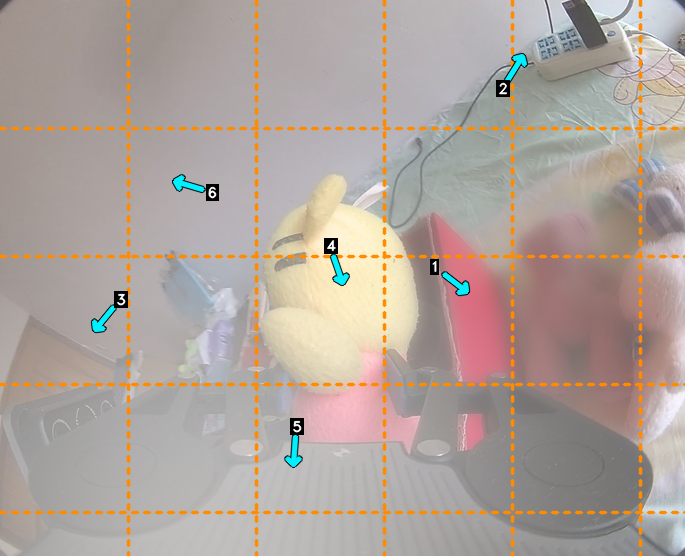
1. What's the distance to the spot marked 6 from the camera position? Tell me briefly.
0.698 m from the camera.
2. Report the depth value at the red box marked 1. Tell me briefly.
Maybe 0.203 m.
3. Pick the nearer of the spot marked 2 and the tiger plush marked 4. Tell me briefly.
The tiger plush marked 4 is the nearer one.
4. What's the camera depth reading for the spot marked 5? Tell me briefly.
Roughly 0.053 m.
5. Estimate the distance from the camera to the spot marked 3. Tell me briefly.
Roughly 1.551 m from the viewpoint.
